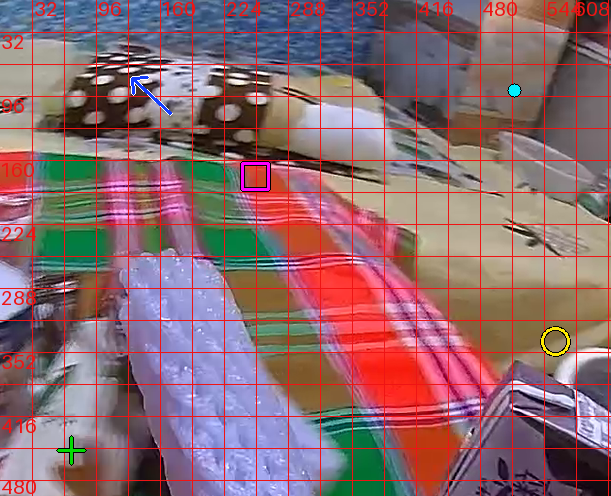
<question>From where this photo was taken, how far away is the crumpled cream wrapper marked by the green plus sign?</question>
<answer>17.2 cm</answer>
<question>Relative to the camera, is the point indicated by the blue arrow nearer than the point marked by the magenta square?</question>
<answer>no</answer>
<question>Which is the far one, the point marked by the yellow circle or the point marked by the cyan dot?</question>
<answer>the point marked by the cyan dot</answer>
